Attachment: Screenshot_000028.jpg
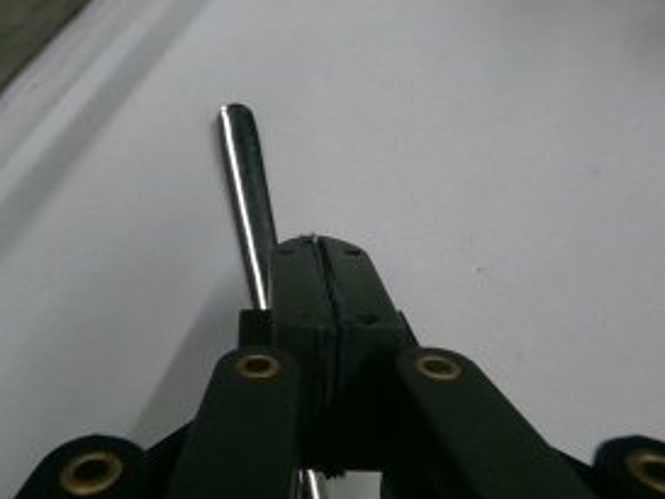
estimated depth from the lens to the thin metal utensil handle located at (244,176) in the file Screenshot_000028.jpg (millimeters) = 134
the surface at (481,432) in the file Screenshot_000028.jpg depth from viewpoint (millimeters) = 62
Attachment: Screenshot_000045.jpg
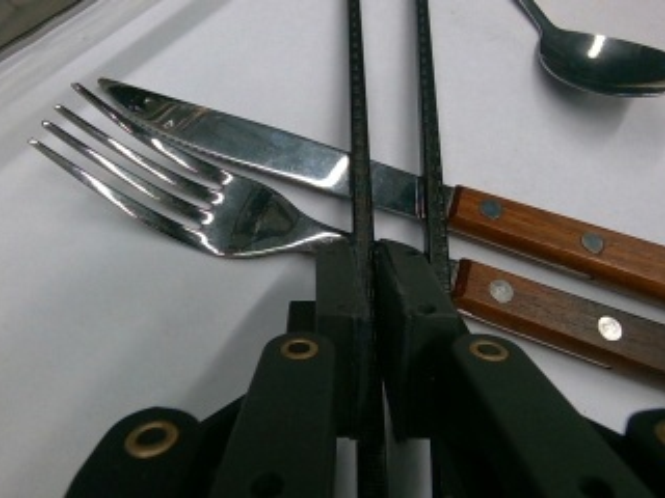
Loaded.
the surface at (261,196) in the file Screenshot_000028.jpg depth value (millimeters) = 133
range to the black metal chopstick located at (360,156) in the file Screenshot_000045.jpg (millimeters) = 129
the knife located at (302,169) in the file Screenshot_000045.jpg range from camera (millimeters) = 128
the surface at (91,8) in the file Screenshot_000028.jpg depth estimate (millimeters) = 150
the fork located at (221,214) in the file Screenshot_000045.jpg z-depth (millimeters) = 120
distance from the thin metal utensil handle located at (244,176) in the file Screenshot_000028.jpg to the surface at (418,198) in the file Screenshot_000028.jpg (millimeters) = 45
